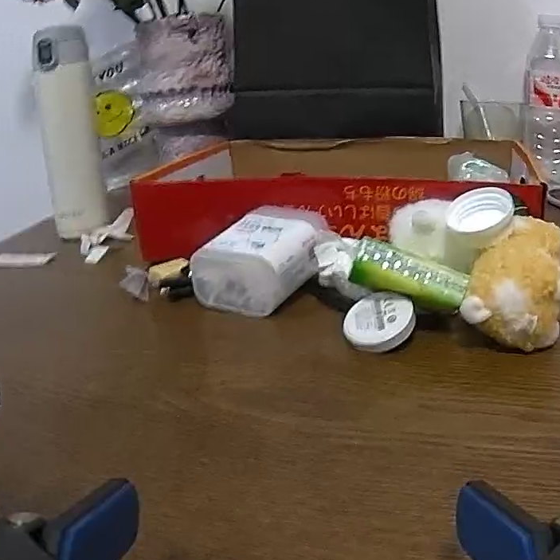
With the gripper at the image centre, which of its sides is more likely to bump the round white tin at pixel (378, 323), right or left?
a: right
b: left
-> a
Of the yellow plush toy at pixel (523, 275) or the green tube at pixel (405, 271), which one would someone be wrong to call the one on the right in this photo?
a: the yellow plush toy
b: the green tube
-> b
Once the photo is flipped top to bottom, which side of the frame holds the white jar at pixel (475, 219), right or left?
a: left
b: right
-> b
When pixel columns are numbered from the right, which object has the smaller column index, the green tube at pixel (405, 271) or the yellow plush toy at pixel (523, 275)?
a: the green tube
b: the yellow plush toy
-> b
